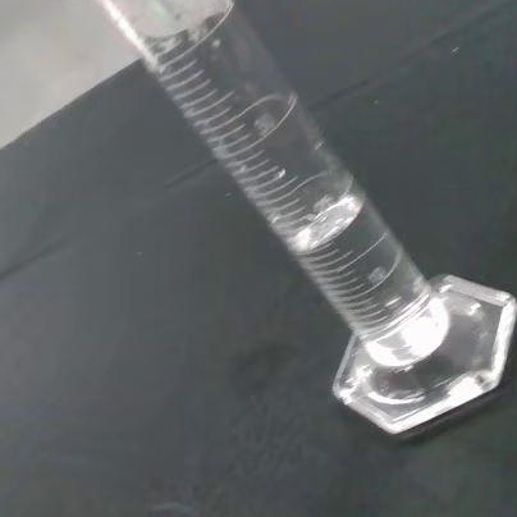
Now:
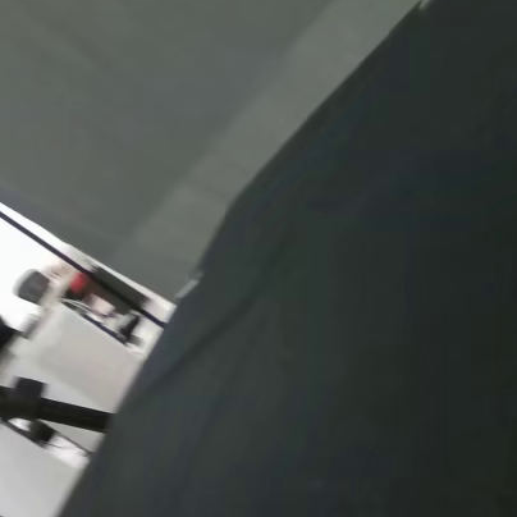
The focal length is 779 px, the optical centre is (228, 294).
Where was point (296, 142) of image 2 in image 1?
[66, 119]
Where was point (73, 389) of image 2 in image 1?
out of view
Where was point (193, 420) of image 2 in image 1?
out of view
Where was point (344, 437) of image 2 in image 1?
[82, 422]
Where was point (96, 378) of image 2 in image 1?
out of view
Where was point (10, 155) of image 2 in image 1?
out of view
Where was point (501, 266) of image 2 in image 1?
[220, 309]
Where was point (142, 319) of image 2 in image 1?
out of view
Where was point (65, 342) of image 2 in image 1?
out of view
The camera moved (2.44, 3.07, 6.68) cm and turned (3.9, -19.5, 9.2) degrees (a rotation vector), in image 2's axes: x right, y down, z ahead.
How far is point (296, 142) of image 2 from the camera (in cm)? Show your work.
In image 1: (66, 119)
Lens distortion: small
With the camera's turn undone = (66, 119) rotated by (-3.9, 19.5, -9.2) degrees = (312, 183)
Shift in y = 183 - 142 = 41 px
Pixels from centre = 183 - 294 = -111 px
Depth = (focal length × move down - pixels from centre × move ahead) / shift = (779 × 3.07 - (-111) × 6.68) / 41 = (2391.53 - (-741.48)) / 41 = 3133.01 / 41 = 76.4 cm
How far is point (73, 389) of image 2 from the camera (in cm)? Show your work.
In image 1: out of view, so can't triangulate
Depth by eye ≈ 259.5 cm
